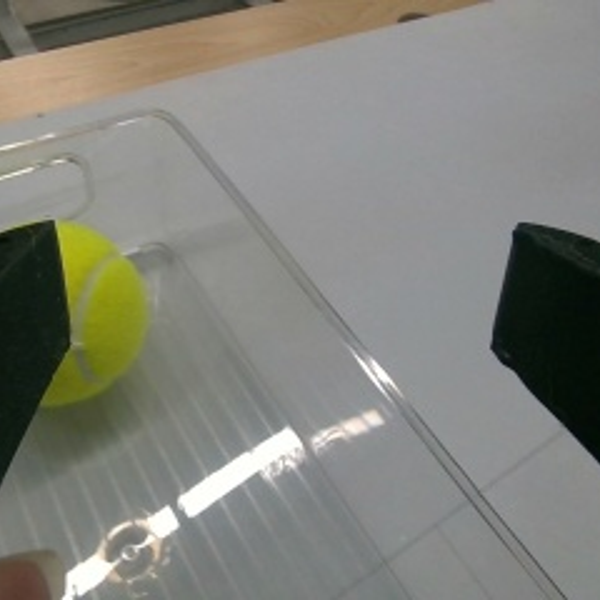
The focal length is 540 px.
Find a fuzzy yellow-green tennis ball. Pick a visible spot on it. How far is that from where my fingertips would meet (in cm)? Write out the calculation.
Where the fingertips would meet: pixel (271, 276), depth ~ 10.8 cm
Fuzzy yellow-green tennis ball: pixel (101, 278), depth ~ 17.4 cm
Forward = object depth - fingertip depth = 17.4 - 10.8 = 6.6 cm
Right of the fingertips ~ -5.2 cm
Down from the fingertips ~ -0.2 cm
Distance = sqrt(forward**2 + right**2 + down**2) = sqrt(6.6**2 + (-5.2)**2 + (-0.2)**2) = 8.4 cm
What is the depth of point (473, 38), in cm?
42.8
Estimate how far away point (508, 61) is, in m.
0.412
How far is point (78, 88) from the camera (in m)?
0.380
